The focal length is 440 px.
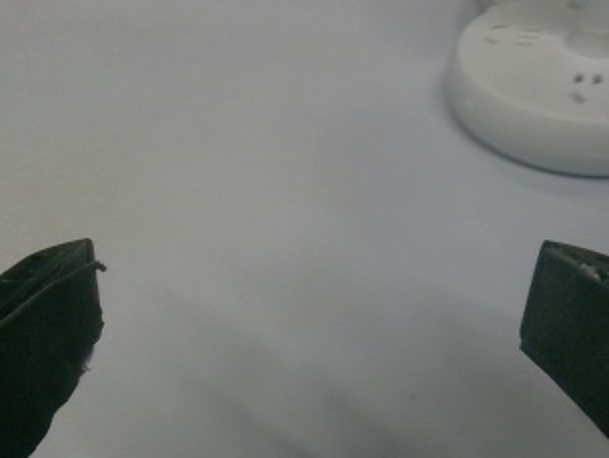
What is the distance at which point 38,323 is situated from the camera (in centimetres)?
6.3

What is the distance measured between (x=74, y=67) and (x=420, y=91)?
257 millimetres

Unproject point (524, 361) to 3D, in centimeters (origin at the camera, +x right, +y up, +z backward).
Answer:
(7.0, -4.2, -14.6)

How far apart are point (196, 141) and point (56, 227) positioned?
8.7 cm

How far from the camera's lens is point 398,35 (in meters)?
0.291

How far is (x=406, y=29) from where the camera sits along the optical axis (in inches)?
11.62

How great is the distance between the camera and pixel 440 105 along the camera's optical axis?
23.8 cm

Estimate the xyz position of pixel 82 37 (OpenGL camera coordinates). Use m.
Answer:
(-0.191, 0.165, -0.356)

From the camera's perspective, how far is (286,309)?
6.56 inches

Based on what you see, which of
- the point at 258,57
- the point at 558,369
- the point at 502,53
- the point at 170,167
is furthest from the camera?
the point at 258,57

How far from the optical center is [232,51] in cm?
30.5

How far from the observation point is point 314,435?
13.6cm

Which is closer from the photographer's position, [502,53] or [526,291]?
[526,291]

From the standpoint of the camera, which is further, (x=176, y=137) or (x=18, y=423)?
(x=176, y=137)

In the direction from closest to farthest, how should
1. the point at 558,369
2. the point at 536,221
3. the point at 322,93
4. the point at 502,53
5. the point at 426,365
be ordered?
the point at 558,369, the point at 426,365, the point at 536,221, the point at 502,53, the point at 322,93

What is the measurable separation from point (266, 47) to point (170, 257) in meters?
0.183

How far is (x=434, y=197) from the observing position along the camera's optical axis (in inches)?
7.70

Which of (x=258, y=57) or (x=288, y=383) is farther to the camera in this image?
(x=258, y=57)

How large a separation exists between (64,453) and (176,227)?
10.0cm

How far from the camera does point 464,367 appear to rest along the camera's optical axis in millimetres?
146

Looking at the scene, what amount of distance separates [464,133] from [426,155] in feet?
0.081

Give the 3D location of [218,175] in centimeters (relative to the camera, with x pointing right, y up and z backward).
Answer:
(-4.5, 2.8, -22.1)

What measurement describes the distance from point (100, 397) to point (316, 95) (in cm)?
19.3
